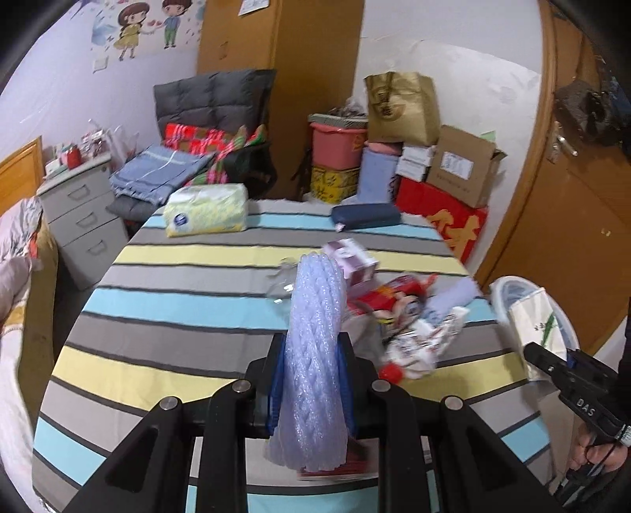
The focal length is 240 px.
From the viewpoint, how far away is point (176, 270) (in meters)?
0.288

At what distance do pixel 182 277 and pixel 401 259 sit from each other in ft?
1.041

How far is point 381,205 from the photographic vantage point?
0.441 meters

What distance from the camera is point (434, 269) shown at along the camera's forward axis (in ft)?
1.154

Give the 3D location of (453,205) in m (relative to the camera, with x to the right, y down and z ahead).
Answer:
(0.551, -0.279, 0.808)

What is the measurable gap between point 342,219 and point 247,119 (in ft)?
1.870

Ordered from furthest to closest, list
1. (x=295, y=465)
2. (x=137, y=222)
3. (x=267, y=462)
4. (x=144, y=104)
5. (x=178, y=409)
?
1. (x=144, y=104)
2. (x=137, y=222)
3. (x=267, y=462)
4. (x=295, y=465)
5. (x=178, y=409)

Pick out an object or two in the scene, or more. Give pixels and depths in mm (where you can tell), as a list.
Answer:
- dark blue case [364,215]: 412 mm
- tissue pack [207,208]: 331 mm
- striped table [177,308]: 242 mm
- pale lilac foam net sleeve [313,347]

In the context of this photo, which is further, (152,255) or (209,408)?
(152,255)

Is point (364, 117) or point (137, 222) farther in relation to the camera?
point (364, 117)

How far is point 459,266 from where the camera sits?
14.45 inches

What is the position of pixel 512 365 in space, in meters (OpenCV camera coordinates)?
(0.255, 0.113, 0.216)

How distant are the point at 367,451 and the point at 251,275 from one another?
237 mm

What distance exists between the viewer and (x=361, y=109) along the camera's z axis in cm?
94.9

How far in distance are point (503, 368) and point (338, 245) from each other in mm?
256

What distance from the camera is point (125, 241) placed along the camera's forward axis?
0.895 m

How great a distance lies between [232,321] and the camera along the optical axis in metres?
0.241

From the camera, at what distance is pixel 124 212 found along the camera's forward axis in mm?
548
